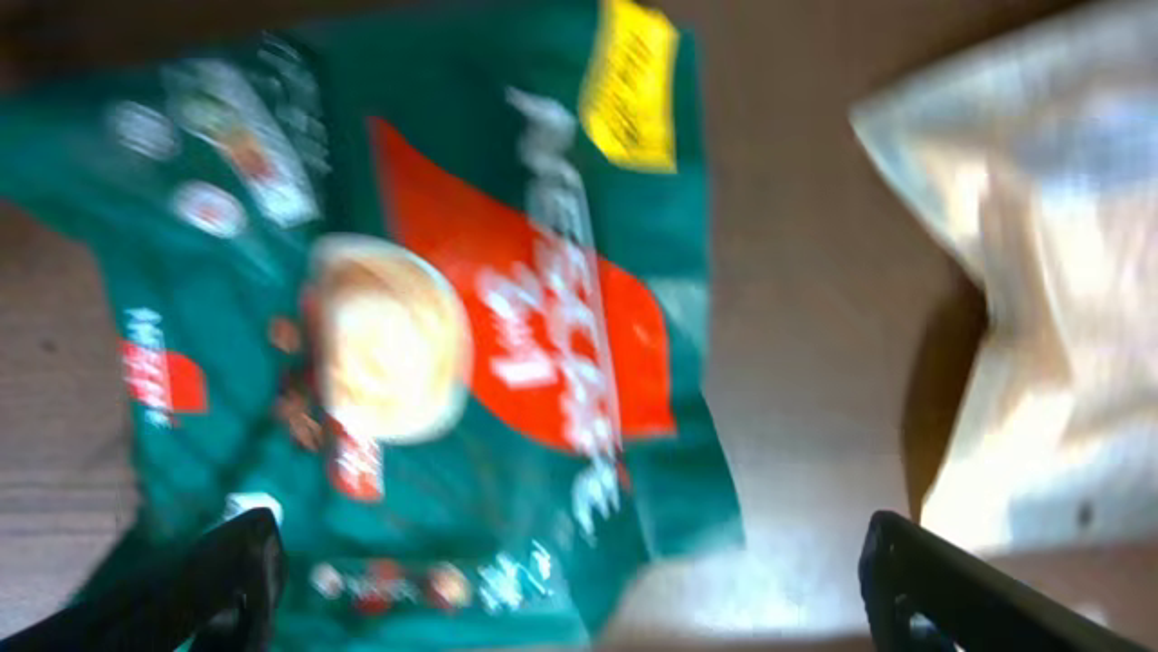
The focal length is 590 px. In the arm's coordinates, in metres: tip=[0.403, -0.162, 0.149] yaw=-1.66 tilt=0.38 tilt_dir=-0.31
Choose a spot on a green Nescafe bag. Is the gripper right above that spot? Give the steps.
Green Nescafe bag: at (380, 200)
Where the gripper would land: (551, 431)
Error right in the picture ≈ -0.046 m
Error up in the picture ≈ 0.064 m
Picture right, in the arm's axes = (cos(yaw), sin(yaw)) = (cos(-1.66), sin(-1.66)) = (-0.089, -0.996)
Picture up, in the arm's axes = (-sin(yaw), cos(yaw)) = (0.996, -0.089)
Move = error right × picture right + error up × picture up = -0.046 × (-0.089, -0.996) + 0.064 × (0.996, -0.089) = (0.068, 0.040) m
New position = tip + move = (0.403, -0.162) + (0.068, 0.040) = (0.471, -0.122) m
Distance to move = √(0.068² + 0.040²) = 0.079 m
Lined up (within 0.02 m)? 0.079 ≥ 0.02, so no
